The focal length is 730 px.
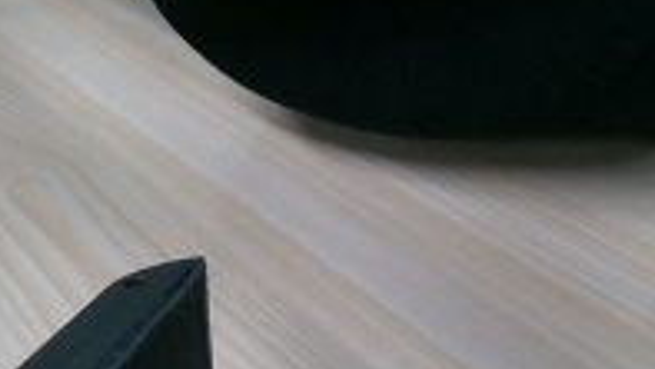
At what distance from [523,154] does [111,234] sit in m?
0.108

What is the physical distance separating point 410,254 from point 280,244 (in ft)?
0.107

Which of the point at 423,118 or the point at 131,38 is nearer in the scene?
the point at 423,118

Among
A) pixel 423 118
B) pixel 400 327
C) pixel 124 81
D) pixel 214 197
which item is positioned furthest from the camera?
pixel 124 81

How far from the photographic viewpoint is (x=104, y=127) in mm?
230

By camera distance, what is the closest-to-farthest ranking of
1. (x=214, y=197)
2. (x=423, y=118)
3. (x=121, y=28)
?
(x=423, y=118)
(x=214, y=197)
(x=121, y=28)

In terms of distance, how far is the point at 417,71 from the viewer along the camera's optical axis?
16.4 centimetres

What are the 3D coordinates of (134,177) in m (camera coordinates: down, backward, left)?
(-0.001, -0.209, 0.053)

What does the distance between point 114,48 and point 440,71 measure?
0.144 meters

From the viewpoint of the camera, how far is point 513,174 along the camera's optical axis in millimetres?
174

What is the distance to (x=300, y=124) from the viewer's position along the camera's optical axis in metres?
0.208

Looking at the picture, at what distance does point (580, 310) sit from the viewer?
14.3 centimetres

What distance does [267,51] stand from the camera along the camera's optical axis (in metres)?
0.179

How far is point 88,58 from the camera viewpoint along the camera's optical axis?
0.865ft

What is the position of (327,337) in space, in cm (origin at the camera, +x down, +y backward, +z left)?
(3.3, -15.4, 0.0)

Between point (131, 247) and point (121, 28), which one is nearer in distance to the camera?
point (131, 247)

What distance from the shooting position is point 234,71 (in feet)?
0.619

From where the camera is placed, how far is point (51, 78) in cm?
26.0

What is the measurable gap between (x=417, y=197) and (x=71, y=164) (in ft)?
0.350

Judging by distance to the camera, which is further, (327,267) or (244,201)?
(244,201)

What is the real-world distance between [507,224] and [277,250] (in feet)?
0.180

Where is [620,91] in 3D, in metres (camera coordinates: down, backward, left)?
(-0.020, -0.149, -0.062)

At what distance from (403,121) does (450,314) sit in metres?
0.051
